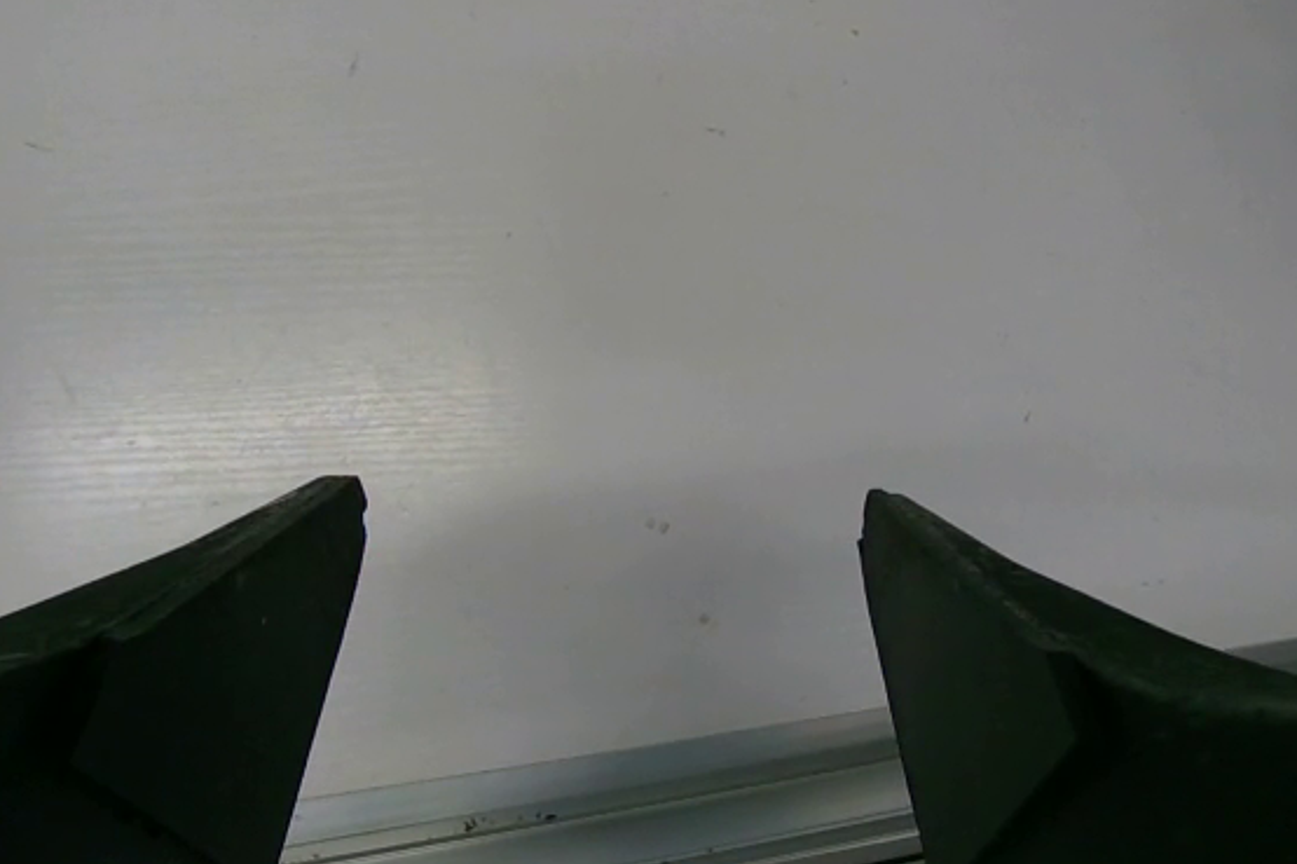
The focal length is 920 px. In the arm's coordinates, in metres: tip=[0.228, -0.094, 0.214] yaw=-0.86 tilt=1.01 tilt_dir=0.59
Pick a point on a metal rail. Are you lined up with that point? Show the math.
Metal rail: pixel (598, 816)
Going straight down, the gripper lands at: (528, 506)
Offset right in the picture ≈ 0.030 m
Offset up in the picture ≈ -0.117 m
Picture right, in the arm's axes = (cos(yaw), sin(yaw)) = (cos(-0.86), sin(-0.86)) = (0.652, -0.758)
Picture up, in the arm's axes = (-sin(yaw), cos(yaw)) = (0.758, 0.652)
Move = offset right × picture right + offset up × picture up = 0.030 × (0.652, -0.758) + (-0.117) × (0.758, 0.652) = (-0.069, -0.099) m
Goal = tip + move = (0.228, -0.094) + (-0.069, -0.099) = (0.159, -0.193) m
Distance to move = √((-0.069)² + (-0.099)²) = 0.121 m
Lined up (within 0.02 m)? 0.121 ≥ 0.02, so no
